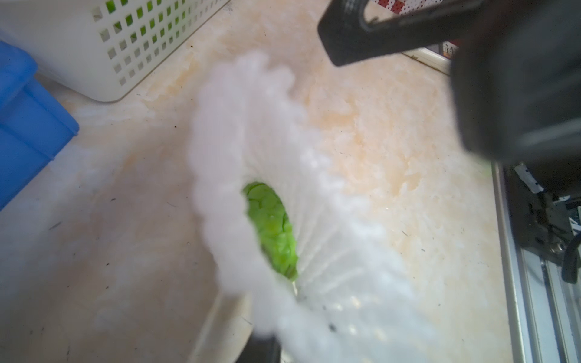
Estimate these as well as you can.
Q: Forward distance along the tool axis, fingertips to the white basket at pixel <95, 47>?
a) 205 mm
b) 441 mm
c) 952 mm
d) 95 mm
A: d
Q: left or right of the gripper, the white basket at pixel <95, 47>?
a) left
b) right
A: a
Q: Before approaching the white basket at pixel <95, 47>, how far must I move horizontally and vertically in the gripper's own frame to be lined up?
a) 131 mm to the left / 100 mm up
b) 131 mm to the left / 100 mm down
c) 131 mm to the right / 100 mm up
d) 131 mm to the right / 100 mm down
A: a
